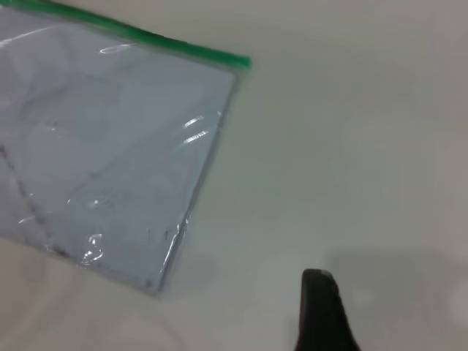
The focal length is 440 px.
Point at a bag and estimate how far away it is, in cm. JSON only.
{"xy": [110, 147], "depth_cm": 43.2}
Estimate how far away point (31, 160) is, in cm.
44.1
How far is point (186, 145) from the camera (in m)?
0.422
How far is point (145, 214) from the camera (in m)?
0.414
